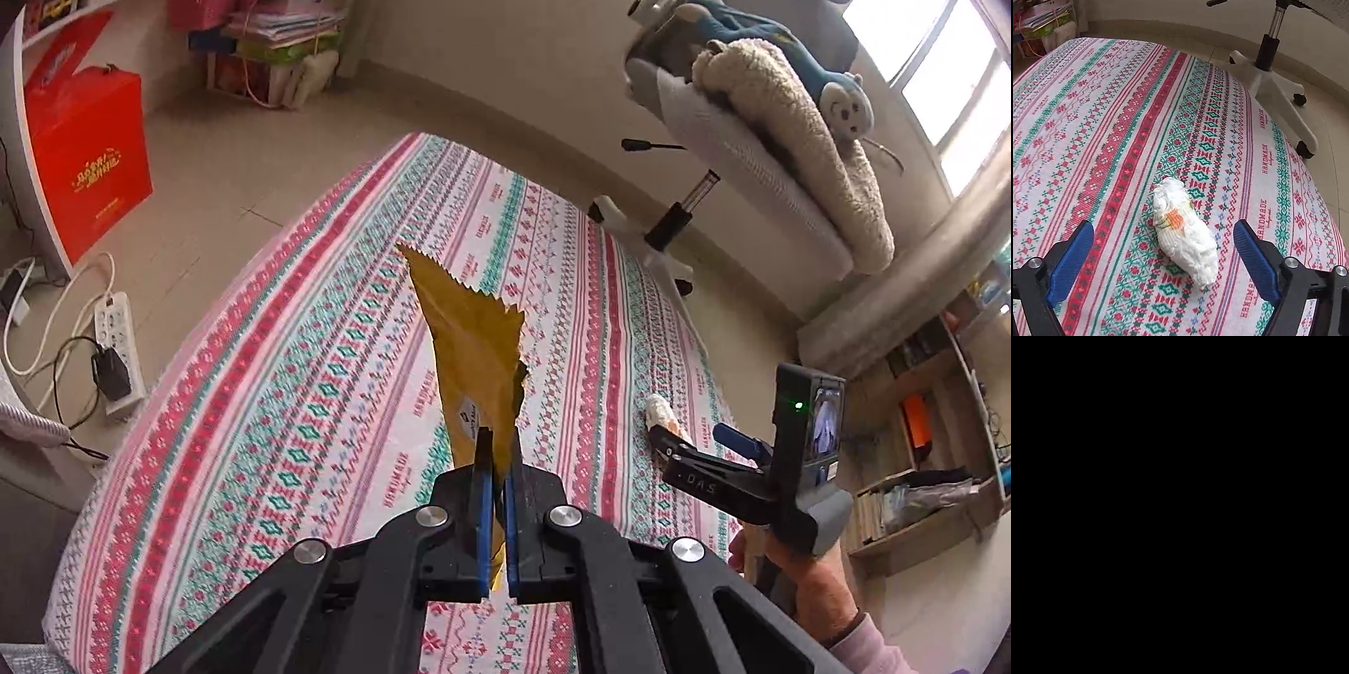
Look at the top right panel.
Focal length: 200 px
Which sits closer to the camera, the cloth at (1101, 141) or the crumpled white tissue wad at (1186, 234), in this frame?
The crumpled white tissue wad.
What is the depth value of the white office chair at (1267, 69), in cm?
48.5 centimetres.
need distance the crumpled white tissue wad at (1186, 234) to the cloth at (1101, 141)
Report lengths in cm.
13.4 centimetres.
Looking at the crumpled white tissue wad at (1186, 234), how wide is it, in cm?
3.9 centimetres.
